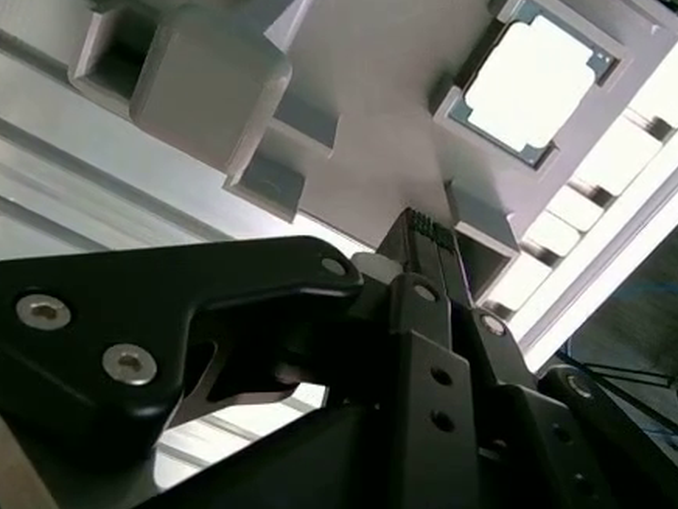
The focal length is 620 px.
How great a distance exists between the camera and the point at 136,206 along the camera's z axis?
12.35 inches

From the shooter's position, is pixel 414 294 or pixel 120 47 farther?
pixel 120 47

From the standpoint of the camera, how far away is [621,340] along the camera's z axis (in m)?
1.36

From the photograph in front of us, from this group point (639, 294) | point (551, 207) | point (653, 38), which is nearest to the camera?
point (653, 38)

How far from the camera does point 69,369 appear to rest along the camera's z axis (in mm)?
72

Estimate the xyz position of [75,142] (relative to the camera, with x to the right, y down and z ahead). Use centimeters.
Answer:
(-12.5, -5.3, 29.9)

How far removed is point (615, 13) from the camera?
25.4 cm

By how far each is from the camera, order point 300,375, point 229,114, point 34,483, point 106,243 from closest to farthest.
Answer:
point 34,483 < point 300,375 < point 229,114 < point 106,243

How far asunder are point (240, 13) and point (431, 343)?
99 mm

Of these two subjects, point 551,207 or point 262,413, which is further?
point 262,413

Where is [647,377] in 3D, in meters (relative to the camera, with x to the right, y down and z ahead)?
(0.696, 0.277, 1.341)

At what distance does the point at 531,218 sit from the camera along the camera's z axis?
30.1 centimetres

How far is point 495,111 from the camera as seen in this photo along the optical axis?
0.859 ft

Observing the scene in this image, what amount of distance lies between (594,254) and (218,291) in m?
0.27

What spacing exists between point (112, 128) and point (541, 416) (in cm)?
25.7

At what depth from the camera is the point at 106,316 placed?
8.2cm

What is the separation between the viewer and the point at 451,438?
0.268 ft

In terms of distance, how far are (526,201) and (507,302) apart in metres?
0.06

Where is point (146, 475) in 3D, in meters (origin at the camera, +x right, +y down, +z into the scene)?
(-0.024, 0.027, 0.075)

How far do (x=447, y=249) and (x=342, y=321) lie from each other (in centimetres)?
5.2

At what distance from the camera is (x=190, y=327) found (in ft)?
0.29

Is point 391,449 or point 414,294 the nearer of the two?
point 391,449

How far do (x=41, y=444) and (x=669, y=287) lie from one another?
4.679 ft
